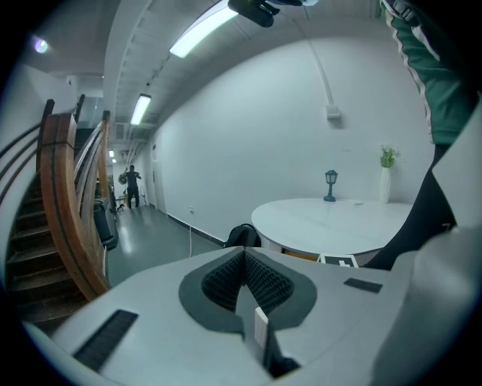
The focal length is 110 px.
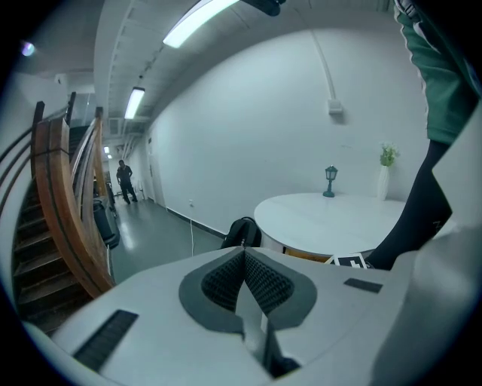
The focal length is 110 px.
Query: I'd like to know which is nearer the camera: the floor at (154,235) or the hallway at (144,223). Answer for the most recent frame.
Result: floor
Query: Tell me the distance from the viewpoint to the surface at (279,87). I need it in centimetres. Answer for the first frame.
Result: 72.3
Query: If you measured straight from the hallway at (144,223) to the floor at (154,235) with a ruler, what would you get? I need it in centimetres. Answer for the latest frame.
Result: 61.7
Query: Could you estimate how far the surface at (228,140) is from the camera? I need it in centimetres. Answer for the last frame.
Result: 104.8
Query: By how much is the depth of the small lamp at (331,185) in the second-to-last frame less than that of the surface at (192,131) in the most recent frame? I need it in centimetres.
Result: 72.0
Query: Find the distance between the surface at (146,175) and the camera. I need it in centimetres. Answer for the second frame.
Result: 296.8
